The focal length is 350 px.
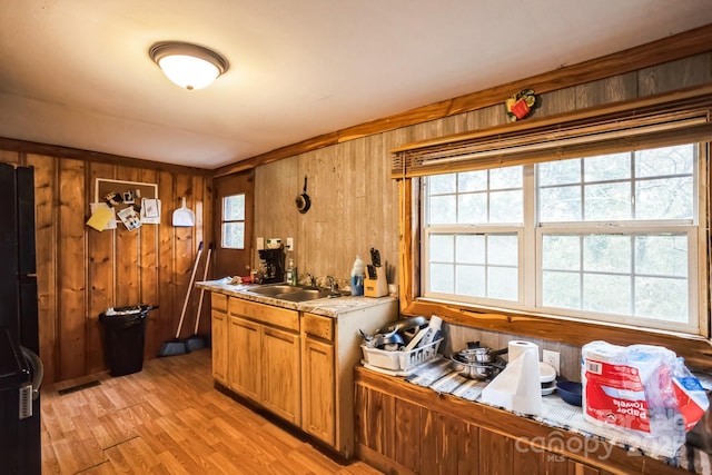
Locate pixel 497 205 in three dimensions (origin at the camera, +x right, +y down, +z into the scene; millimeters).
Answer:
(888, -202, 2217)

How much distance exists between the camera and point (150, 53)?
1.69m

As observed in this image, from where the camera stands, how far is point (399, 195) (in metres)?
2.54

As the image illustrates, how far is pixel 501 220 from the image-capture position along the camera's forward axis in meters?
2.20

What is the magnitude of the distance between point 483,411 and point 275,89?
2.12 metres

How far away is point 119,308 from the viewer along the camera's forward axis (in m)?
3.72

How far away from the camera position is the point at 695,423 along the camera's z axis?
1.32 metres

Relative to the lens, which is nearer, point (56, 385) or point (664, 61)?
point (664, 61)

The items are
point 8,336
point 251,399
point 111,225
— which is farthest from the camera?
point 111,225

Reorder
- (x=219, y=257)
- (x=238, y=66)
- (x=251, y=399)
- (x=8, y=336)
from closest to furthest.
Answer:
(x=8, y=336) → (x=238, y=66) → (x=251, y=399) → (x=219, y=257)

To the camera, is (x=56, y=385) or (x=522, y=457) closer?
(x=522, y=457)

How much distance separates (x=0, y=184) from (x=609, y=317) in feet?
9.34

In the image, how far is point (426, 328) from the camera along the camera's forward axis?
2.21 meters

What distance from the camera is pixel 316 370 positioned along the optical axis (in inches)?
90.7

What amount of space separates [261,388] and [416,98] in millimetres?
2379

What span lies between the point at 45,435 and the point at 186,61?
2.72m

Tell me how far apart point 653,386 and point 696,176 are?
96 cm

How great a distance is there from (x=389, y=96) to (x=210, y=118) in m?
1.38

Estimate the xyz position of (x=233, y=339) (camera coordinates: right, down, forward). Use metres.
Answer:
(-1.04, 0.87, 3.00)

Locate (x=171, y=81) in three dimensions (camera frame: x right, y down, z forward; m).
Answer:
(-1.03, -0.87, 1.99)

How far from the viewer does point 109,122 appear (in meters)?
2.73

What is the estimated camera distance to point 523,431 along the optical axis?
159cm
